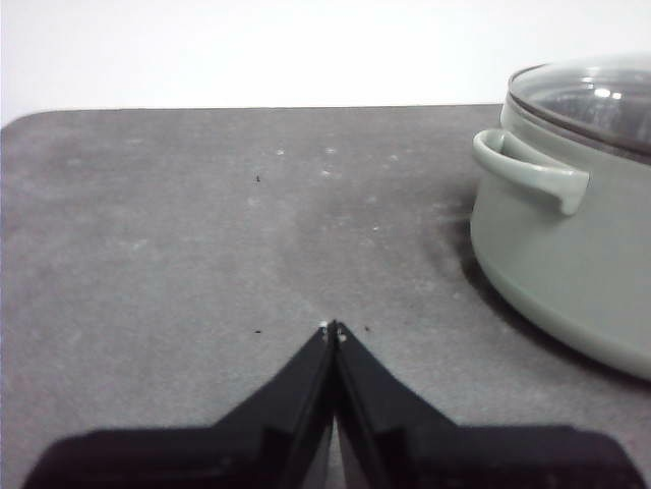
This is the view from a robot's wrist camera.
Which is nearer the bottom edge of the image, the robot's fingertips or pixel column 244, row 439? Pixel column 244, row 439.
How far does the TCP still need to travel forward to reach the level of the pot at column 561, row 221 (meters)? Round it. 0.13 m.
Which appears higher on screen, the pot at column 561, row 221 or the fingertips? The pot at column 561, row 221.
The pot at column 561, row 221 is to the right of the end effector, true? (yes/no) Yes.
